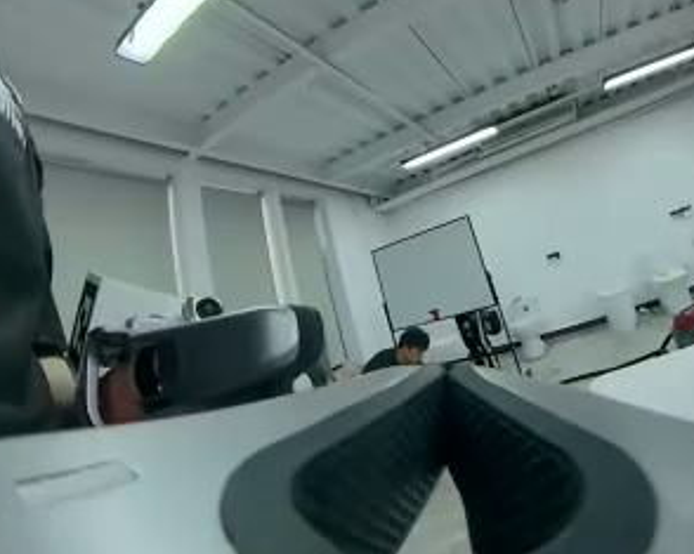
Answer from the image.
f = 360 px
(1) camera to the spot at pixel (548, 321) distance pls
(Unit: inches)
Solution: 168.9
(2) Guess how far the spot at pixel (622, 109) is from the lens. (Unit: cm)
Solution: 314.0
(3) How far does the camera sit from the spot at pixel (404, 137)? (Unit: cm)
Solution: 372.2
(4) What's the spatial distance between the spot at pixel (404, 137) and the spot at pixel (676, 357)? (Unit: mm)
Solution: 3366
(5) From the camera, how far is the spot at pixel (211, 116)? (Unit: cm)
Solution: 287.2
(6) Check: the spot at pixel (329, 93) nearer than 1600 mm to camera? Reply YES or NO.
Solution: NO
